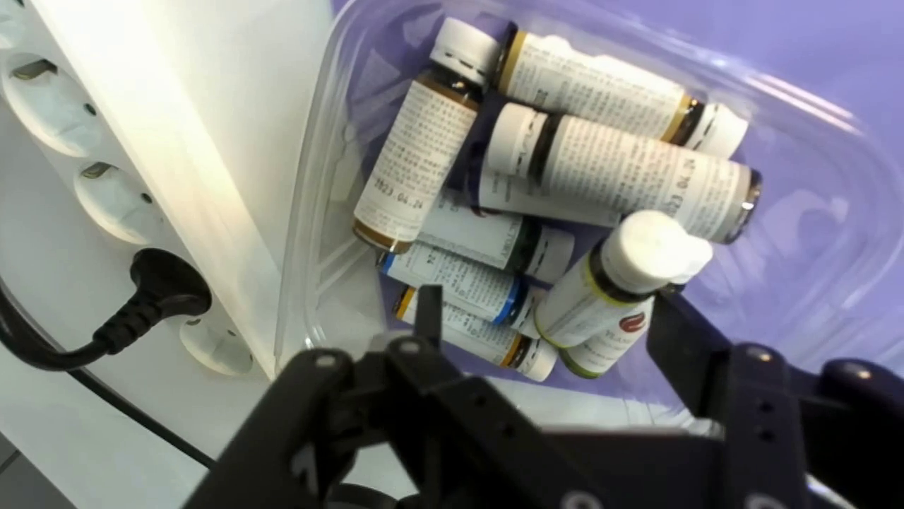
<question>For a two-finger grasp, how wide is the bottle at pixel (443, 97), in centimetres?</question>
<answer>I'd say 2.3 centimetres.</answer>
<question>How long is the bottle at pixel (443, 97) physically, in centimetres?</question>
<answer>It comes to about 7.7 centimetres.</answer>
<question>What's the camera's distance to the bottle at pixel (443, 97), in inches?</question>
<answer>Approximately 6.3 inches.</answer>
